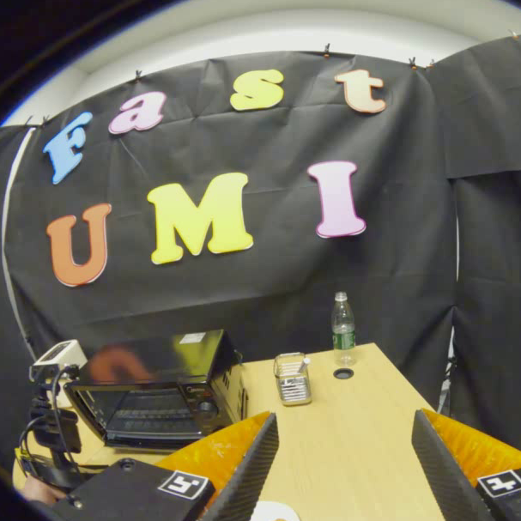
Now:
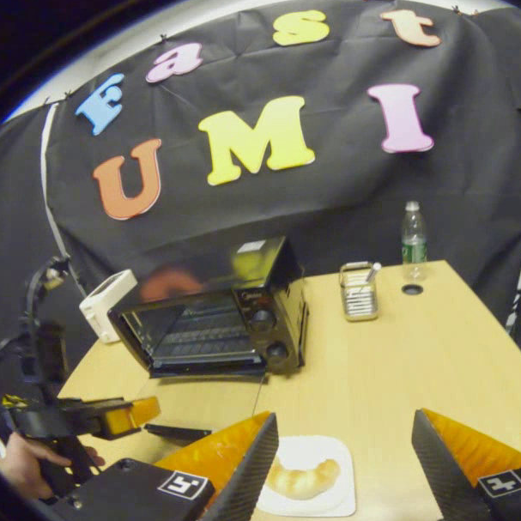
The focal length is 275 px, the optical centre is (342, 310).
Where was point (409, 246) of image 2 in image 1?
[339, 335]
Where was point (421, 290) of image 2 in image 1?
[352, 374]
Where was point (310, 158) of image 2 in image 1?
[248, 243]
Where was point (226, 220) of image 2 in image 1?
[168, 301]
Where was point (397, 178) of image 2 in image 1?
[331, 263]
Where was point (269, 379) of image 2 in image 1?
hidden
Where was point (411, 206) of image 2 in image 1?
[340, 296]
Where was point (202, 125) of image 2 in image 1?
[150, 196]
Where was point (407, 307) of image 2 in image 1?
[339, 391]
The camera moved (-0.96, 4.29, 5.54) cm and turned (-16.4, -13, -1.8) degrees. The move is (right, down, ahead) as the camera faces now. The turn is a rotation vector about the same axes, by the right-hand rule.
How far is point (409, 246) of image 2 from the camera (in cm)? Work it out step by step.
In image 1: (339, 335)
Lens distortion: too large to triangulate
Depth: about 66.2 cm
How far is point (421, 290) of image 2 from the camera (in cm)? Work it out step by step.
In image 1: (352, 374)
Lens distortion: too large to triangulate
Depth: about 64.6 cm
